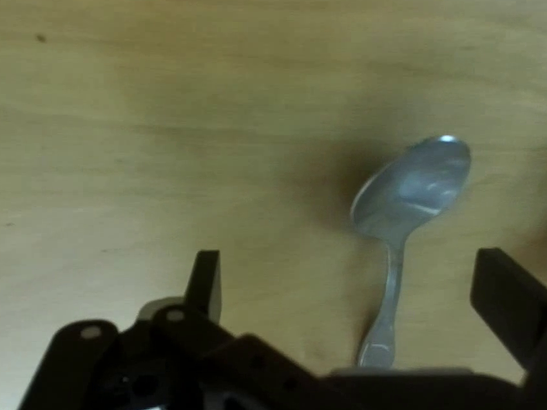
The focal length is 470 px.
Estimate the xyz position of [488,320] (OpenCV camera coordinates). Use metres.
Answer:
(0.069, 0.037, 0.153)

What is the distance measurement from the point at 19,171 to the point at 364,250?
0.138m

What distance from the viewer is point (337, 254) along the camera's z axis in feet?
0.676

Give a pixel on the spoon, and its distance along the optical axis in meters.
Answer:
(391, 279), 0.224 meters

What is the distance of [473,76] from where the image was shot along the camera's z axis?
0.157 m

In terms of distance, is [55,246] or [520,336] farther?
[55,246]

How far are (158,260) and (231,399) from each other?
100mm

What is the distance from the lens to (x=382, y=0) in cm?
13.2

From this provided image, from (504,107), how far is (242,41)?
0.322 ft

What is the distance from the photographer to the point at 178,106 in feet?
0.459

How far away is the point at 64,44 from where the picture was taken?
0.120 m

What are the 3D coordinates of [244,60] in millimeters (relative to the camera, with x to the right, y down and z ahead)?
(-8, -41, 134)

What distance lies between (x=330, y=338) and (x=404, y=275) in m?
0.059

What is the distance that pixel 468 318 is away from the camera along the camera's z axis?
271mm

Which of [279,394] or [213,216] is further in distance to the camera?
[213,216]

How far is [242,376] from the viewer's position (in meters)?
0.086

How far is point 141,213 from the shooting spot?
166mm

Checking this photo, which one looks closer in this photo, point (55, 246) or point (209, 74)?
point (209, 74)
